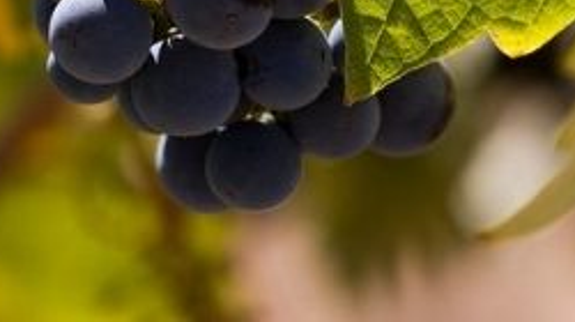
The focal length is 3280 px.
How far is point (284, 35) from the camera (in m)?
0.437
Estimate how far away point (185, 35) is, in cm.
43.3
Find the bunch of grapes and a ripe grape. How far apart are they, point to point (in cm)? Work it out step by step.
Bunch of grapes: at (205, 26), depth ~ 42.4 cm
Ripe grape: at (185, 88), depth ~ 43.1 cm
Gap in the image plane ~ 0.9 cm
Depth gap = 43.1 - 42.4 = 0.7 cm
Distance = sqrt(gap in the image plane**2 + depth gap**2) = sqrt(0.9**2 + 0.7**2) = 1.1 cm
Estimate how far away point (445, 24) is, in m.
0.436
